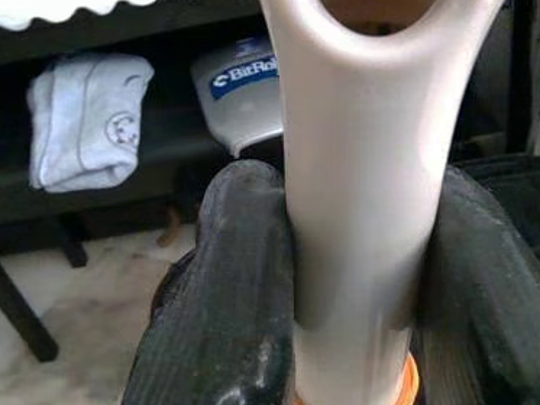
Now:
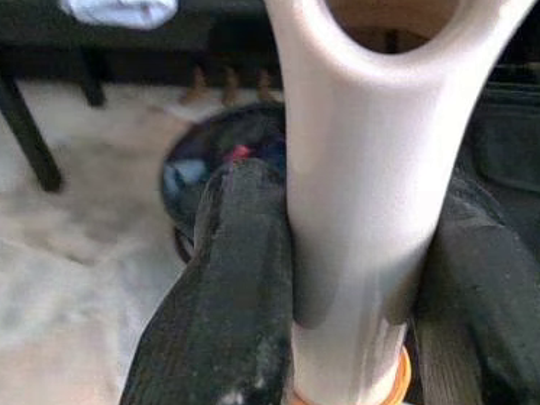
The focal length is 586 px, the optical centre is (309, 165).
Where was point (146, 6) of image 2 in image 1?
[110, 167]
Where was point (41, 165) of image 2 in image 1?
[32, 336]
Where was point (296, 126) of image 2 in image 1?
on the gripper
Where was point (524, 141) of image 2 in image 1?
hidden
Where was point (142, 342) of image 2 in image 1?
on the gripper
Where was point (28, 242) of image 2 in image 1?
out of view
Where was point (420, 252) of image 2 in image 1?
on the gripper
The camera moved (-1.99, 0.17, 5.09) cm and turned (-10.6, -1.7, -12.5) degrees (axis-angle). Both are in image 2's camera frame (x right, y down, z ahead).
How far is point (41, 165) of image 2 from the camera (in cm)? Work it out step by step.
Same point in image 1: (32, 336)
Lens distortion: small
Without the rotation = (32, 336) rotated by (10.6, 1.7, 12.5) degrees = (42, 164)
Disparity in x = 42 - 41 = 1 px, too small to triangulate
Depth ≈ 106.3 cm
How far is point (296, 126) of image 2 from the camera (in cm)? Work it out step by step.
Same point in image 1: it moves with the camera, so can't triangulate
Depth ≈ 6.9 cm
